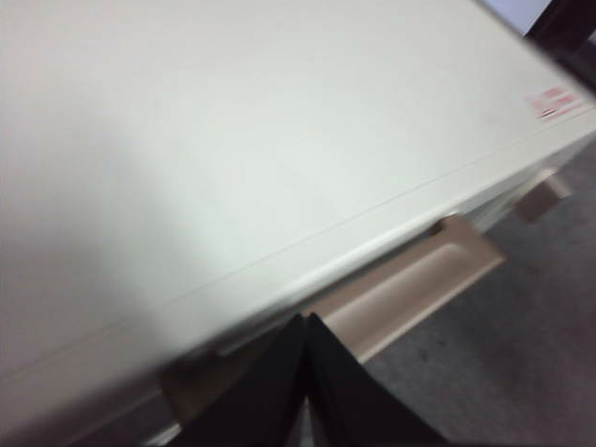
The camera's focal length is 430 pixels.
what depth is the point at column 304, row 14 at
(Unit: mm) 212 millimetres
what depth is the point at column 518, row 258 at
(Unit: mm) 464 millimetres
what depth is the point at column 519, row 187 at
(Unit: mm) 253 millimetres
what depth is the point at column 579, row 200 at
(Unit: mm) 562 millimetres
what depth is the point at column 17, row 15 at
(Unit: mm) 159 millimetres
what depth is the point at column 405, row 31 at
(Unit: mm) 232 millimetres
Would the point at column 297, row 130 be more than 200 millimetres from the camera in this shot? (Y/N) N
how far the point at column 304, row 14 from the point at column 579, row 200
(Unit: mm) 512 millimetres
